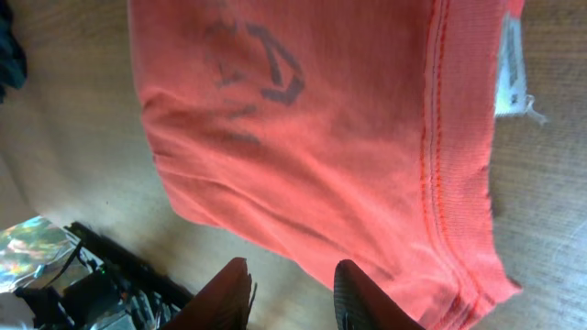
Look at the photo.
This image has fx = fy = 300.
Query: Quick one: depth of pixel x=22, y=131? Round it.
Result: about 56 cm
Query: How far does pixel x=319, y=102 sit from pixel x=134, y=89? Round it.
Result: about 21 cm
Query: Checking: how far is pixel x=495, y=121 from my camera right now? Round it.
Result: about 13 cm
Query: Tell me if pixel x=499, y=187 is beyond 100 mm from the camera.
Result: yes
